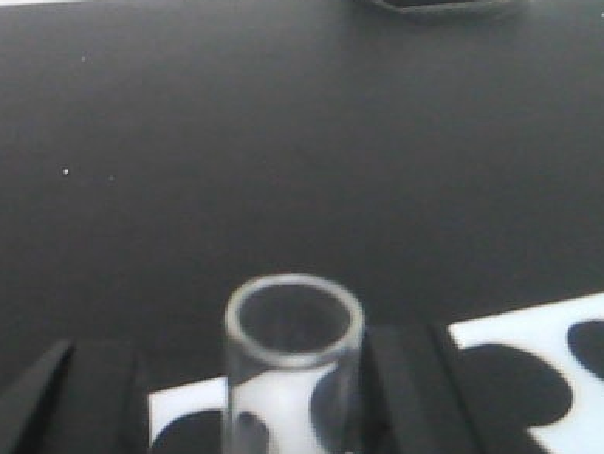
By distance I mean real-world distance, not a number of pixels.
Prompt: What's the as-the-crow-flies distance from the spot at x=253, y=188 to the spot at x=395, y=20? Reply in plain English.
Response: Looks like 30 cm.

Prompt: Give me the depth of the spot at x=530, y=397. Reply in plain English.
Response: 20 cm or so.

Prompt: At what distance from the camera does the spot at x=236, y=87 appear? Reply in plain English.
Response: Somewhere near 50 cm.

